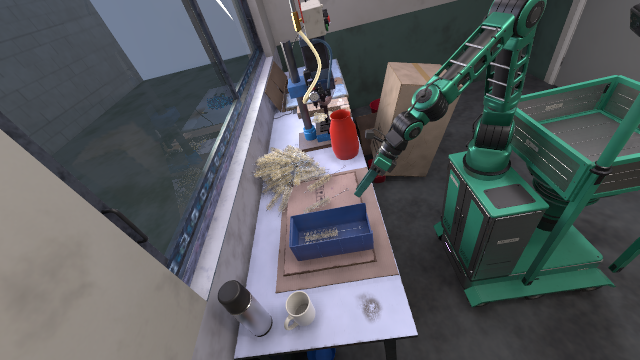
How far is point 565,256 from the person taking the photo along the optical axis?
134.0 cm

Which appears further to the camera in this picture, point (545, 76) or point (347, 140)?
point (545, 76)

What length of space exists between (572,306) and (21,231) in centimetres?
210.8

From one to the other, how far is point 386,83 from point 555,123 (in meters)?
1.158

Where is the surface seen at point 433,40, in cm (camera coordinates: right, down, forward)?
(128.1, -157.4, 291.5)

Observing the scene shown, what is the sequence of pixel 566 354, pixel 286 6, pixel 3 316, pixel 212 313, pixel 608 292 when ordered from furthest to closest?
pixel 286 6, pixel 608 292, pixel 566 354, pixel 212 313, pixel 3 316

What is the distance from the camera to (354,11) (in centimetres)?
269.1

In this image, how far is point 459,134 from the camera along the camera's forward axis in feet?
8.459

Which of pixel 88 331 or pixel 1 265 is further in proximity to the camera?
pixel 88 331

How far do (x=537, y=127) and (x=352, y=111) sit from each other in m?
2.534

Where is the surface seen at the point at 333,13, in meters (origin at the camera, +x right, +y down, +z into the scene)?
(0.141, -1.736, 2.693)

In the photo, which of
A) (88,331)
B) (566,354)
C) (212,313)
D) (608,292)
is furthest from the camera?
(608,292)

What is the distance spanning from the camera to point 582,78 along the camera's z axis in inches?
99.19

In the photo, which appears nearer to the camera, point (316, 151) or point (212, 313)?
point (212, 313)

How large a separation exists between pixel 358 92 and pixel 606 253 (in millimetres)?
2623

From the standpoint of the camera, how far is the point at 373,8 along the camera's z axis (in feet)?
8.800

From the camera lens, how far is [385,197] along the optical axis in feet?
7.156

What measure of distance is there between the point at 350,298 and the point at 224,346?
1.416 feet

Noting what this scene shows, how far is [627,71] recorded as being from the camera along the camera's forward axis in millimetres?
2133

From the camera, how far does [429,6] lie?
2697 mm

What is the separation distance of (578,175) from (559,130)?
0.429m

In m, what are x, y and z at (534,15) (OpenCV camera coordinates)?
(0.554, -0.425, 0.667)

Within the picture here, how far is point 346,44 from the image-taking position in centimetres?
289.4
